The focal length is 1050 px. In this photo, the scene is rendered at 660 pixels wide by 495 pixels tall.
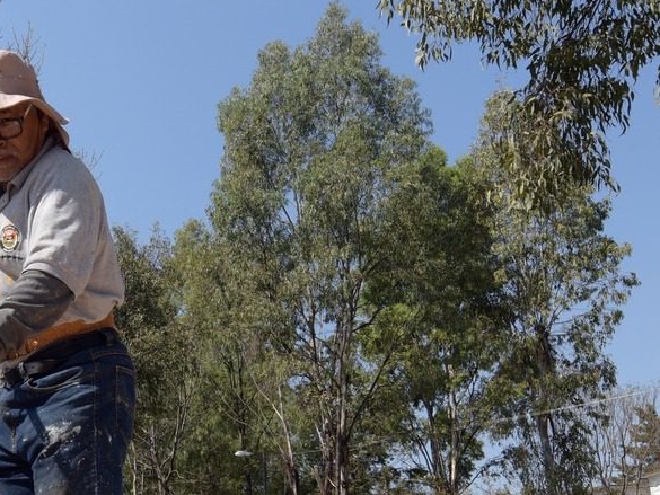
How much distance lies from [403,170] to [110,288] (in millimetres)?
20002

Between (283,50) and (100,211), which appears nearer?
(100,211)

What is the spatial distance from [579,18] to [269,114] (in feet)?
46.8

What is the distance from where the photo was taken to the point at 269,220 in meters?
22.8

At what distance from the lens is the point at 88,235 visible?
2669mm

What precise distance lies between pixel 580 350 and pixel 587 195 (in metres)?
14.7

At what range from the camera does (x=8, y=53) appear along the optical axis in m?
3.11

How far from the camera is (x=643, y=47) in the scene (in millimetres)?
9433

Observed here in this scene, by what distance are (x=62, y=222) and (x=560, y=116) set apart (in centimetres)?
720

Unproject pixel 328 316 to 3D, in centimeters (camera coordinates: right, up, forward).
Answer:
(-16, -148, 2277)

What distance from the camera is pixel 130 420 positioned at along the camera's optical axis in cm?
281

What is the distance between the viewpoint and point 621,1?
30.9 feet

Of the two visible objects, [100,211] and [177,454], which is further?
[177,454]

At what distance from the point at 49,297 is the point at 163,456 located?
77.7 feet

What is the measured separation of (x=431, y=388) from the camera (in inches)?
977

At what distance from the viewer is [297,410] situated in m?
23.1

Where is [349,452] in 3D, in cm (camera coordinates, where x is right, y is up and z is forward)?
(31, -475, 2458)

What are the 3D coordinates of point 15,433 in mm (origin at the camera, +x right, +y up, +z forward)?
(-845, -500, 2689)

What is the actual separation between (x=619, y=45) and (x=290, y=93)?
1414cm

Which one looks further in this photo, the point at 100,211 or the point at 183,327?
the point at 183,327

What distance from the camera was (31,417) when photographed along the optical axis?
265 cm
